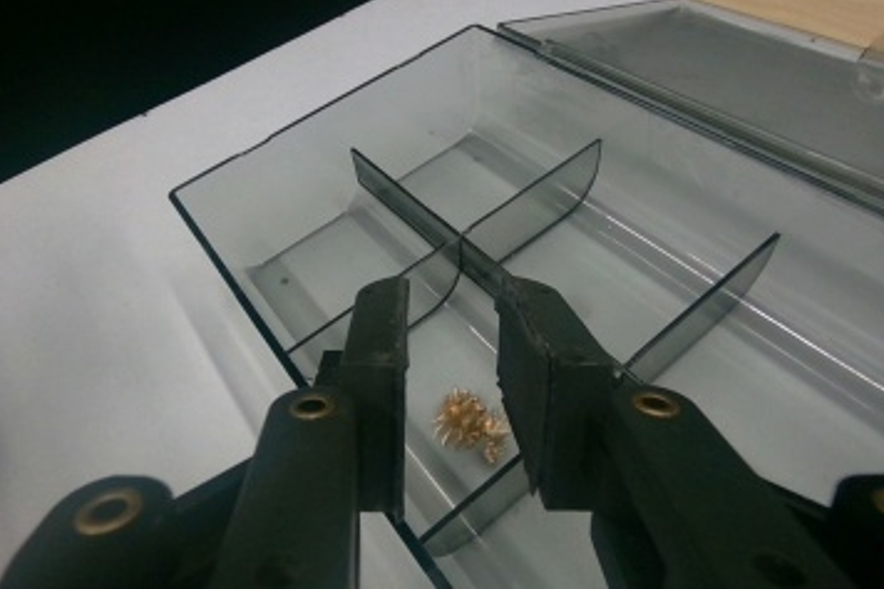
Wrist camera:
Operator: Longest side of the small gold spiky ornament at [473, 428] — how long in centimeters? Reply in plain English.
Robot: Roughly 2 centimetres at its longest.
Operator: Planning a pinch grasp: is the small gold spiky ornament at [473, 428] narrower than the 3 centimetres finger gap?
Robot: yes
